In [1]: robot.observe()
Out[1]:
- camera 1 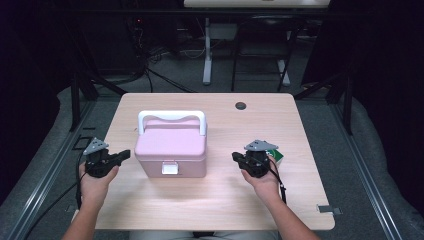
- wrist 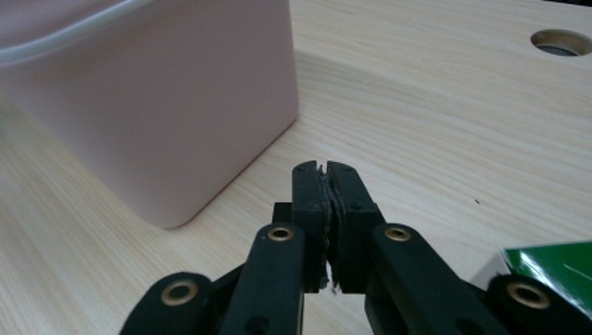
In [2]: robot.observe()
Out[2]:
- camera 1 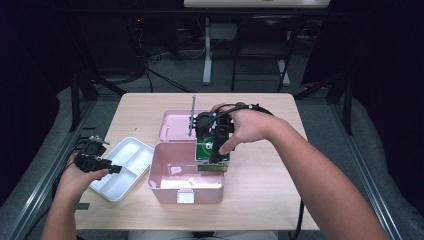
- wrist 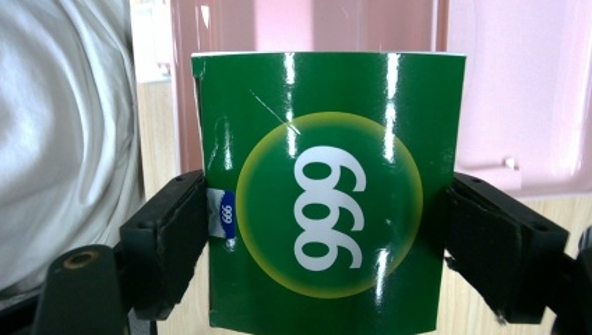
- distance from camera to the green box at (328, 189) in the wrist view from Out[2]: 2.9 in
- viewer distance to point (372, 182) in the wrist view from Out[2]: 2.9 in
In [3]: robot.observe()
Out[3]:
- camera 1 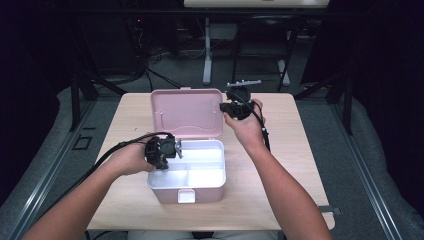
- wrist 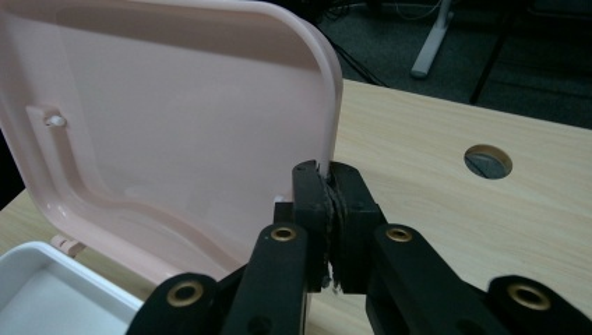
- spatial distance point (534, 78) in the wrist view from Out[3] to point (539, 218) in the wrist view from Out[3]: 48.8 in
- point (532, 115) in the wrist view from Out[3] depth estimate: 44.2 in
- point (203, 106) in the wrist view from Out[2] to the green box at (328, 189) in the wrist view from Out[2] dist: 1.5 in
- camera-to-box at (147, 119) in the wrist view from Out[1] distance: 5.6 in
